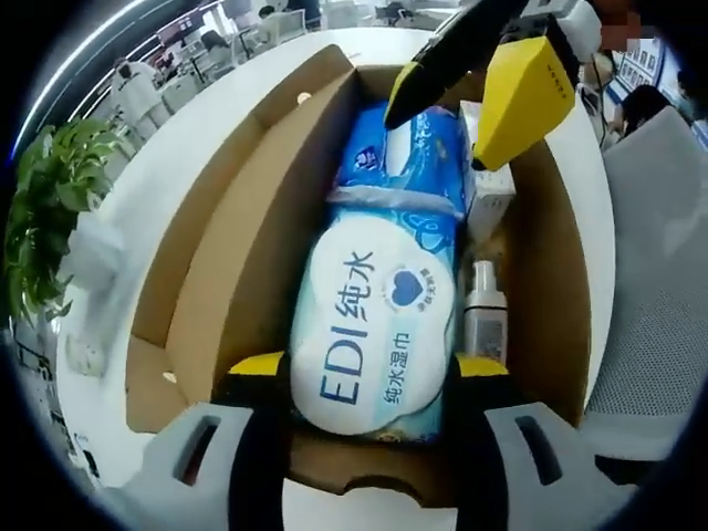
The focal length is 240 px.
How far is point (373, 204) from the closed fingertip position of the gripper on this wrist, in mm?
86

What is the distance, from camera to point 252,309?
9.9 centimetres

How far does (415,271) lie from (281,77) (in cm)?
56.6

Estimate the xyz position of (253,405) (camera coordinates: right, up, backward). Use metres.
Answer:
(-0.038, -0.051, -0.062)

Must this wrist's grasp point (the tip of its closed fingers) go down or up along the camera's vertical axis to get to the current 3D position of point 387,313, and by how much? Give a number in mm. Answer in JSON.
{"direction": "up", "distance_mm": 25}

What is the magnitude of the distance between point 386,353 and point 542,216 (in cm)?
12.6

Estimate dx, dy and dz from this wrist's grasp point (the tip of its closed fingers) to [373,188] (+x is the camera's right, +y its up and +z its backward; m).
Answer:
(0.008, 0.094, -0.021)

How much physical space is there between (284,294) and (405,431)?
0.094 m

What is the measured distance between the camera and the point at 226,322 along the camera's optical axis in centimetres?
8.4

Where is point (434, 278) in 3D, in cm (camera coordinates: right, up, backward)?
(3.3, -1.0, -10.7)

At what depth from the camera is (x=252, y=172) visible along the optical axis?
0.176m

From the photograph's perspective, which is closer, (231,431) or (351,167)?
(231,431)

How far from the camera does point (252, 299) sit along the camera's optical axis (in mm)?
99

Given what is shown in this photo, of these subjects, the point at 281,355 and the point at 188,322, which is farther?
the point at 188,322

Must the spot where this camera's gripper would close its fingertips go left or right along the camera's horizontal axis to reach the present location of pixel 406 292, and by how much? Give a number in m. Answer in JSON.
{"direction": "right", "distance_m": 0.022}

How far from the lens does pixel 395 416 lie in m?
0.087

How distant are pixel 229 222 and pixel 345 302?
0.336ft

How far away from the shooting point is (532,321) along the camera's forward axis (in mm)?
113

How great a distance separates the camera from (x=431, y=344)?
0.318ft

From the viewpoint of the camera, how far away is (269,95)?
220 millimetres

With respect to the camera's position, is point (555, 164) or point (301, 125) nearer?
point (555, 164)

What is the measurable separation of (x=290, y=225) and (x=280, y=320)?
5.2 centimetres

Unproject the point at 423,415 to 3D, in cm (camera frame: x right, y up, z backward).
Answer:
(2.7, -7.3, -8.8)

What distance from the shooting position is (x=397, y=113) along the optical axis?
0.121m

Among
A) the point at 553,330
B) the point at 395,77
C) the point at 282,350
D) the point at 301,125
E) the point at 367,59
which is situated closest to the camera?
the point at 553,330

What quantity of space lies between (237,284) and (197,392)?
0.195ft

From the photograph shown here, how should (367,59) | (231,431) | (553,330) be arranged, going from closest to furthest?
(231,431), (553,330), (367,59)
